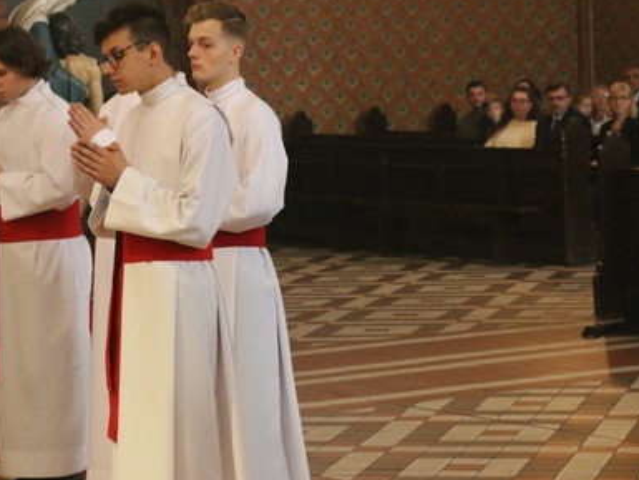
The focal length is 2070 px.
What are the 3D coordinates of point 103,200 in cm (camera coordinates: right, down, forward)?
(-64, -12, 612)

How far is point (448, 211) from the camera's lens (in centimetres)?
1650

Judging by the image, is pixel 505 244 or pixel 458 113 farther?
pixel 458 113

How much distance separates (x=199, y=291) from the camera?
576 cm

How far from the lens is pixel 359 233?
17791 millimetres

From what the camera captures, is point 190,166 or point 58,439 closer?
point 190,166

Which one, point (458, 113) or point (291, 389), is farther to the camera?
point (458, 113)

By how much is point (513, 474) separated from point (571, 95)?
13090mm

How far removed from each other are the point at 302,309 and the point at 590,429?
4895 millimetres

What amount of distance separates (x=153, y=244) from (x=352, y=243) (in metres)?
12.1

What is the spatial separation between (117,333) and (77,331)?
191 centimetres

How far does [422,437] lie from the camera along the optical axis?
8.76 metres

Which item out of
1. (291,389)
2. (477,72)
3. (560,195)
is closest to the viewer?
(291,389)

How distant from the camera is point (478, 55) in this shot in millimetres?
20779

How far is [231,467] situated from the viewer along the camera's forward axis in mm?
5848

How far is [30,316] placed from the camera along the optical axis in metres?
7.76

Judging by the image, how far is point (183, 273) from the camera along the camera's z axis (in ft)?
18.9

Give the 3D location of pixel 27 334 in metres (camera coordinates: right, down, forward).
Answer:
(-1.10, 0.36, 7.77)

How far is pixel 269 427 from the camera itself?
6680 millimetres

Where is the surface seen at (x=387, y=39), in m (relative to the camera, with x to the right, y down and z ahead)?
(0.67, -1.97, 20.39)

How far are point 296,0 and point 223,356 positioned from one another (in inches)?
562

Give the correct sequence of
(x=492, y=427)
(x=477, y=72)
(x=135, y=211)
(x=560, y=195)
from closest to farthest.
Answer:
(x=135, y=211), (x=492, y=427), (x=560, y=195), (x=477, y=72)

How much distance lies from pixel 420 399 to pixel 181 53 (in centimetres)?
846
